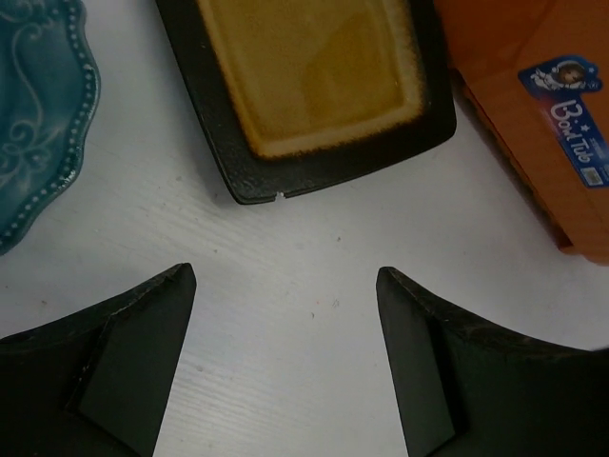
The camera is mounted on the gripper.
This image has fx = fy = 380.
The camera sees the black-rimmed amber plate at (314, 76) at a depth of 247 mm.
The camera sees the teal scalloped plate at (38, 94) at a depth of 170 mm.
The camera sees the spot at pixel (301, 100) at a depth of 242 mm.
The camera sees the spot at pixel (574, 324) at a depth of 402 mm.
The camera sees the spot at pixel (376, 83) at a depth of 270 mm.
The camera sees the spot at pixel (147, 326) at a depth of 105 mm.
